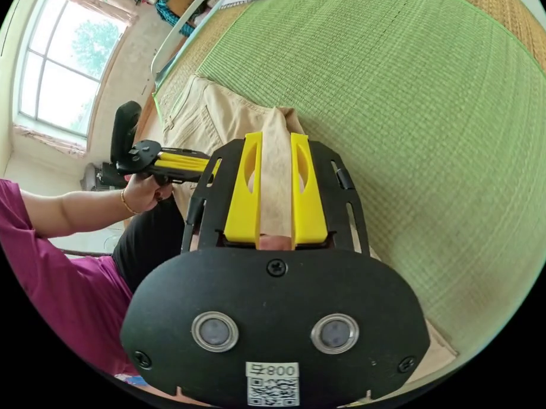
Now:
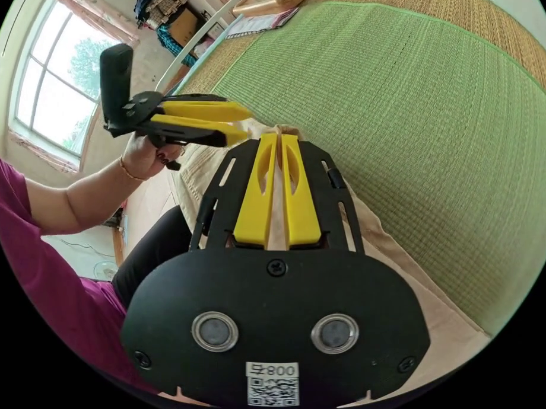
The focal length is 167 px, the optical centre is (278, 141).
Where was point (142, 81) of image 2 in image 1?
[143, 56]
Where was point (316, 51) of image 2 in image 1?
[302, 18]
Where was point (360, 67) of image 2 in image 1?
[345, 35]
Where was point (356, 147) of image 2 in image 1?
[330, 120]
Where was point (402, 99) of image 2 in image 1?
[387, 71]
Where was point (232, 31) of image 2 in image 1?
[226, 1]
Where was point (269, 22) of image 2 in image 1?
out of view
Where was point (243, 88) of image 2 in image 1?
[230, 59]
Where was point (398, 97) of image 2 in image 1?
[383, 68]
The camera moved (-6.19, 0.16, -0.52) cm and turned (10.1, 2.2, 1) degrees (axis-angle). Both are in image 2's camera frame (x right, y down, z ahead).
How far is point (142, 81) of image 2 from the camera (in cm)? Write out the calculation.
In image 1: (143, 56)
Lens distortion: too large to triangulate
Depth: about 236.2 cm
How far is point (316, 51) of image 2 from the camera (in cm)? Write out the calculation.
In image 1: (302, 18)
Lens distortion: too large to triangulate
Depth: about 40.9 cm
